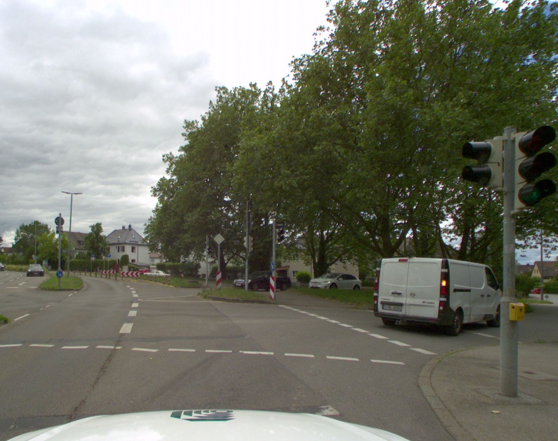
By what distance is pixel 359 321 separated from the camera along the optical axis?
11725mm

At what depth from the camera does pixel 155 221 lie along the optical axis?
137 feet

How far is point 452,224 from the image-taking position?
41.9 meters

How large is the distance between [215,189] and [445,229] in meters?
23.5

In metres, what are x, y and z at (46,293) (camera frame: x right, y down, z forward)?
(-12.81, 3.85, 18.63)

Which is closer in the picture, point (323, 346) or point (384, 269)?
point (323, 346)

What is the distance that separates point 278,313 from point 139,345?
20.8 ft

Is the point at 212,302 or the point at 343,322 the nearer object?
the point at 343,322

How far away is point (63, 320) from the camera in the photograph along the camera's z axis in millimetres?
9598

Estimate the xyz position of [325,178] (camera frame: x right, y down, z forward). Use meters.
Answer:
(2.05, -1.98, 20.44)

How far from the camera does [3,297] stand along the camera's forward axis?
16361 mm

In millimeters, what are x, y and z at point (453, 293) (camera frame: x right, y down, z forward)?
(4122, 1839, 10399)

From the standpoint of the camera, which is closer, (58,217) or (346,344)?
(346,344)

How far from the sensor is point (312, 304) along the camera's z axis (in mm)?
16293

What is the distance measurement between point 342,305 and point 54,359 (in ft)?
41.9

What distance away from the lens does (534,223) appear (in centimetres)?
3587

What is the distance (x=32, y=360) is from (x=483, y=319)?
38.8 feet

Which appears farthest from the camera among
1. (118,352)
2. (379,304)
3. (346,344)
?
(379,304)

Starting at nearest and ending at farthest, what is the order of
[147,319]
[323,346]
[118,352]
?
[118,352]
[323,346]
[147,319]

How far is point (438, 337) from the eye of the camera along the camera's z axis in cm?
1000

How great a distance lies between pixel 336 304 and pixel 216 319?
25.7 ft

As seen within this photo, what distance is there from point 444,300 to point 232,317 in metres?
5.27

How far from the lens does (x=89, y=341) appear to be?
22.4ft
